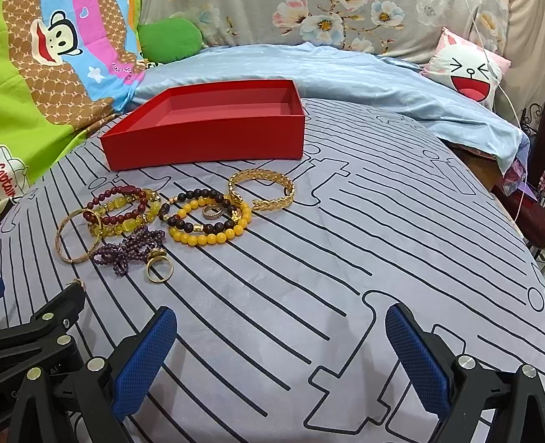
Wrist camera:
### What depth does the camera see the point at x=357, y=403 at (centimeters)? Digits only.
10.1

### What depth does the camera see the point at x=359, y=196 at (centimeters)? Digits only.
22.8

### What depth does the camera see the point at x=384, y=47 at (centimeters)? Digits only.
103.4

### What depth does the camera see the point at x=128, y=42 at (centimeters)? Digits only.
67.8

